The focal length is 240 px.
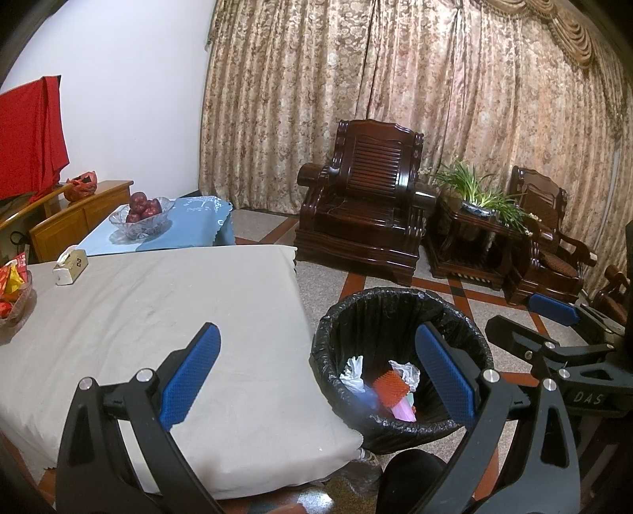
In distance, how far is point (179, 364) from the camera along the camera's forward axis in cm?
7.4

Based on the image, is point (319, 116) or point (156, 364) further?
point (319, 116)

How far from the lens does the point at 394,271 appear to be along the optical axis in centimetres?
144.9

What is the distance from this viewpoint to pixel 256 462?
0.214 metres

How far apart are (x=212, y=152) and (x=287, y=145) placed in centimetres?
88.2

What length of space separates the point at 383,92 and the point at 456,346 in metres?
1.977

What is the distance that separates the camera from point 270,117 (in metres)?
2.004

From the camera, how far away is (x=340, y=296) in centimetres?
132.8

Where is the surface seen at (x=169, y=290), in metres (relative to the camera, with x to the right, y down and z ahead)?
(-0.343, 0.070, 0.483)

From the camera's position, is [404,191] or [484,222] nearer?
[484,222]

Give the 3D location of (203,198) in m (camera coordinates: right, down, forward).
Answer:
(-0.565, -0.299, 1.072)

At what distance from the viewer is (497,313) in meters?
1.245

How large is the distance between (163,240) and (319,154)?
5.665 feet

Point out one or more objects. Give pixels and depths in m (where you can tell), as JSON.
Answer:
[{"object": "snack dish", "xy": [13, 292]}, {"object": "curtain", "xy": [376, 78], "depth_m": 1.569}, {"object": "apple bowl", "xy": [141, 213], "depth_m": 0.663}, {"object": "grey-clothed bench", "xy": [157, 308], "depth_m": 0.426}, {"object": "tissue box", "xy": [72, 264]}]

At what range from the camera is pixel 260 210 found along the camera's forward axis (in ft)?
8.069

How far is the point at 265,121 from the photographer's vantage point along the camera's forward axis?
2025 millimetres

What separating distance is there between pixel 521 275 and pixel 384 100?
1717 mm

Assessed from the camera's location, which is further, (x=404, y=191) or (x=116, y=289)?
(x=404, y=191)
